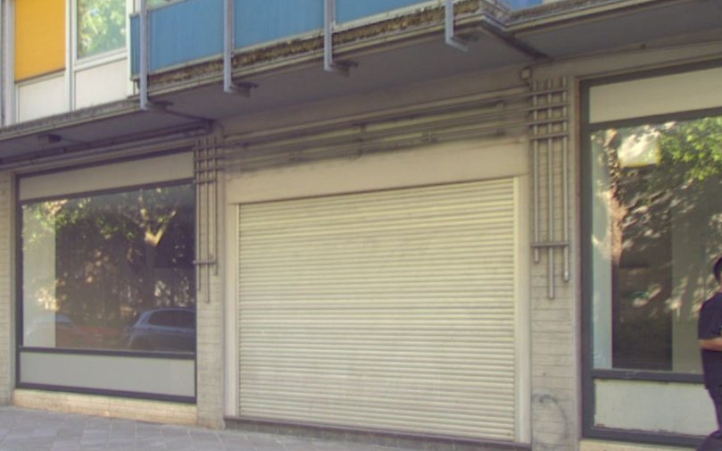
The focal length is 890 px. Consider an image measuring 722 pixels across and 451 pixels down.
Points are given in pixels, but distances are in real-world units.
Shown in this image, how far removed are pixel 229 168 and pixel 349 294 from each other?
2.14 meters

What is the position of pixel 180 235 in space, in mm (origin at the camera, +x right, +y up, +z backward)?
(-4410, -217, -21556)

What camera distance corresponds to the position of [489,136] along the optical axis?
8875 mm

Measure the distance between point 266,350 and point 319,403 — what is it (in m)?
0.88

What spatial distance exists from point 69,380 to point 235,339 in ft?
9.82

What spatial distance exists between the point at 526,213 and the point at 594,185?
630 mm

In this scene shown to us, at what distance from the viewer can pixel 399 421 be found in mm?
9182

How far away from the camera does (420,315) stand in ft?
29.9

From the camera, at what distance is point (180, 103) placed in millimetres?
9488

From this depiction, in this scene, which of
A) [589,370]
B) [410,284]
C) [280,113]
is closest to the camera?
[589,370]

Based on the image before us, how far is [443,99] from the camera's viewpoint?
30.1ft

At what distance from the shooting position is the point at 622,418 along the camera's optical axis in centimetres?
812

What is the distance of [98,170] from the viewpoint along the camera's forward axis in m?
11.6

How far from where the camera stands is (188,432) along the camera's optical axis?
10081 mm

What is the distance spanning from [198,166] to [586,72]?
440 centimetres

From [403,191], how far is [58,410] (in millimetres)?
5834

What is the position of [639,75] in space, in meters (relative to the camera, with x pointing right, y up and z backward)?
(2.27, 1.21, -8.24)

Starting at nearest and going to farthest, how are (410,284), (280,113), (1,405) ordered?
1. (410,284)
2. (280,113)
3. (1,405)

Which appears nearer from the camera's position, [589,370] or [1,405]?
[589,370]

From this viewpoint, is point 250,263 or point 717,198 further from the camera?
point 717,198

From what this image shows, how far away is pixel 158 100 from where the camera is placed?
9255 millimetres

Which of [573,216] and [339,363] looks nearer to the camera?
[573,216]

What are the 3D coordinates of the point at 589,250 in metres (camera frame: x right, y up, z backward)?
(1.94, -0.23, -8.35)
